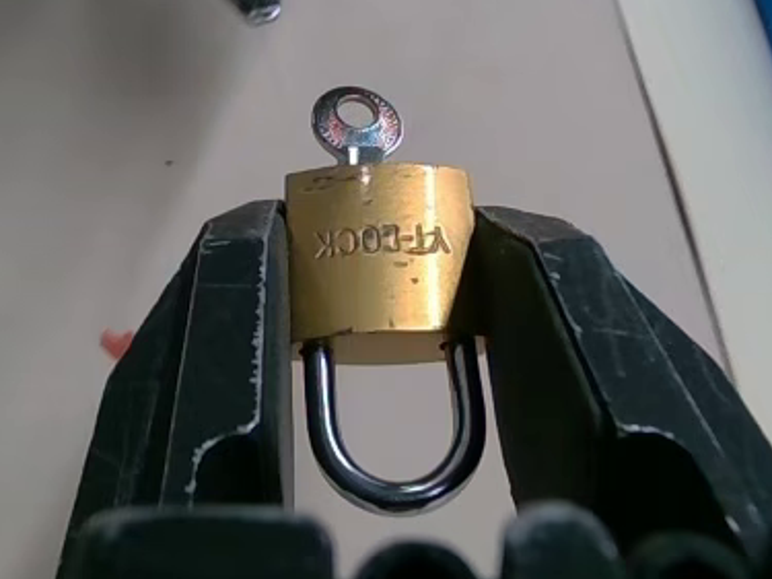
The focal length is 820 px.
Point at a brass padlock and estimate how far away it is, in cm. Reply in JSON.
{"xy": [377, 250], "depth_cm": 9.3}
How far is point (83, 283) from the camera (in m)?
0.174
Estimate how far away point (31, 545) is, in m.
0.149
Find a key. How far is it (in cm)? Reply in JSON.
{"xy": [355, 128], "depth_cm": 10.7}
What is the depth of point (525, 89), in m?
0.277
